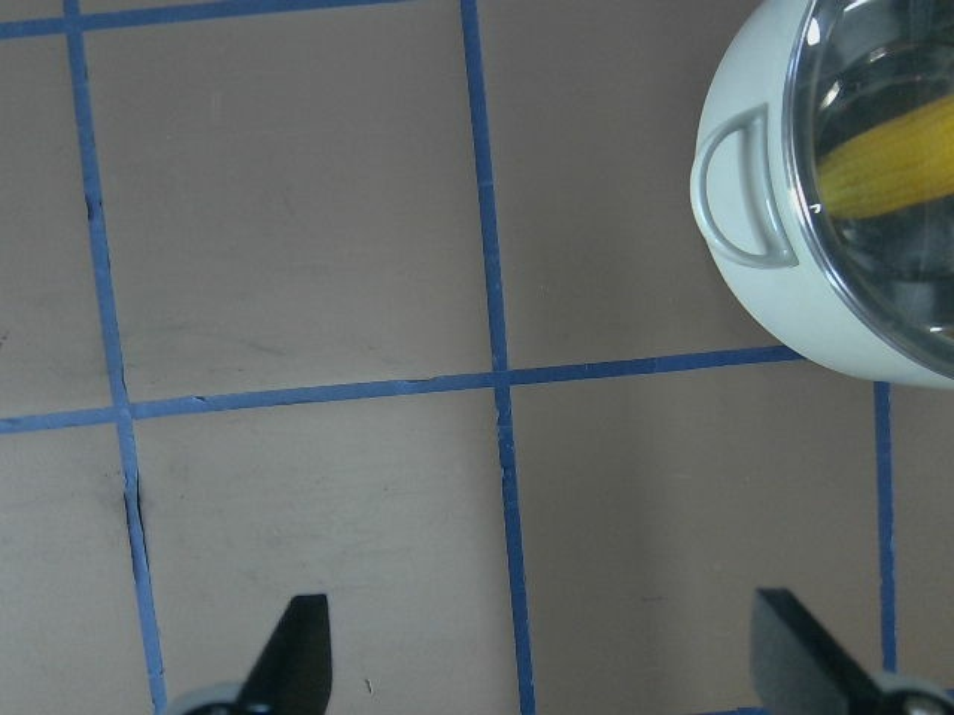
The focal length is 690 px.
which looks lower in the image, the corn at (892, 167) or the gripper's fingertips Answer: the gripper's fingertips
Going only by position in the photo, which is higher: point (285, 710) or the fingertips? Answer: the fingertips
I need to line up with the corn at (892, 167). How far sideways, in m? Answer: right by 0.191 m
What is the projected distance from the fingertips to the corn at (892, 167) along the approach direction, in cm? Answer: 19.4 cm
